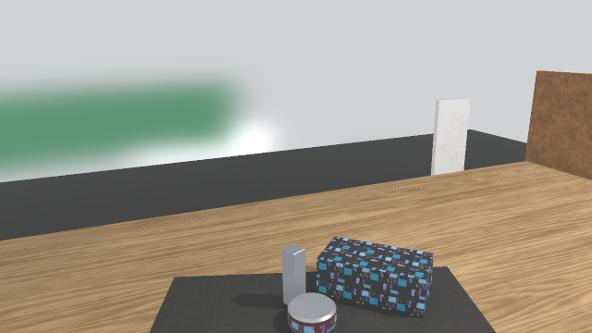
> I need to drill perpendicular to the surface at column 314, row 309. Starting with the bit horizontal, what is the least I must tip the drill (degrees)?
about 90°
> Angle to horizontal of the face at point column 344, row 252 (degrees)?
about 0°
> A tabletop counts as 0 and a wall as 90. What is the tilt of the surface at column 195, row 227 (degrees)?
about 0°
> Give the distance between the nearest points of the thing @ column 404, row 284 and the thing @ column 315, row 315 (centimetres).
about 4.4 centimeters
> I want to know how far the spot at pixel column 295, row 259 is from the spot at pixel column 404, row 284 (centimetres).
about 19.8 centimeters
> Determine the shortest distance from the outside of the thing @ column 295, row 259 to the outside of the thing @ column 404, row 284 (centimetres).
about 3.7 centimeters
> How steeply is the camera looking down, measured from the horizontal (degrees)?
about 16°
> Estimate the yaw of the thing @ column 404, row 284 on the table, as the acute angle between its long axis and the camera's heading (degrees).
about 65°
